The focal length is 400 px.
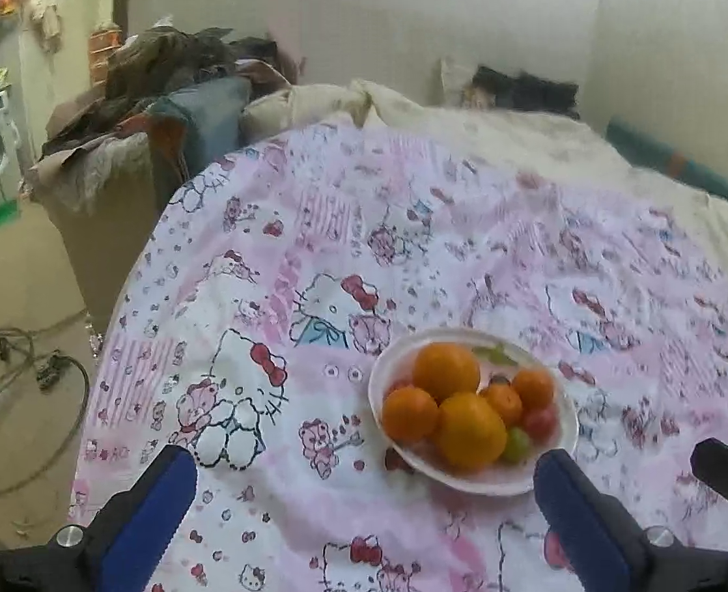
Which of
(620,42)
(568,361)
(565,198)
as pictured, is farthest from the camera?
(620,42)

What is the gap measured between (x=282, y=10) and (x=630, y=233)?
1406 millimetres

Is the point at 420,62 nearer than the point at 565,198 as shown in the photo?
No

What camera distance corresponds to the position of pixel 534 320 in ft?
1.505

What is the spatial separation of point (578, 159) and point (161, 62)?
1.198m

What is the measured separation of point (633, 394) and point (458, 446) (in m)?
0.243

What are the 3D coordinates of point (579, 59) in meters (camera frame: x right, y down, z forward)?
(0.992, -1.133, 1.439)

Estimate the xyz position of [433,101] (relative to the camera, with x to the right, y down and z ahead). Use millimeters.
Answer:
(294, -843, 1569)

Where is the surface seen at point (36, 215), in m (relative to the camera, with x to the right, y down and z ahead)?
(-1.831, -0.512, 1.674)

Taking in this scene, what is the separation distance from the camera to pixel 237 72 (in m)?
0.825

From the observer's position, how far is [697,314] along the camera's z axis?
1.635 ft

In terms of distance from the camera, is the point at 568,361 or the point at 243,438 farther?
the point at 568,361

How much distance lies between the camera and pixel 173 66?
71.7 cm

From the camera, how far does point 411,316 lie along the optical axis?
438 mm

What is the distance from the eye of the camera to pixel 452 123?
1.242 metres

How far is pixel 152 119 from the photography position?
1.394 ft

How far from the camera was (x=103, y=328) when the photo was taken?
36.16 inches

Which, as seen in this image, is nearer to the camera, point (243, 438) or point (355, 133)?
point (243, 438)

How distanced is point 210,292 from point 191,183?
6.61 inches

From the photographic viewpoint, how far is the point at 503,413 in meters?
0.322

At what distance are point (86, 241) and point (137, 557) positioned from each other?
0.903m

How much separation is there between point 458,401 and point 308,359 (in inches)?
5.57

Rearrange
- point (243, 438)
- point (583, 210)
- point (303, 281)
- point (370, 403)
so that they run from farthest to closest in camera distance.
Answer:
1. point (583, 210)
2. point (303, 281)
3. point (370, 403)
4. point (243, 438)
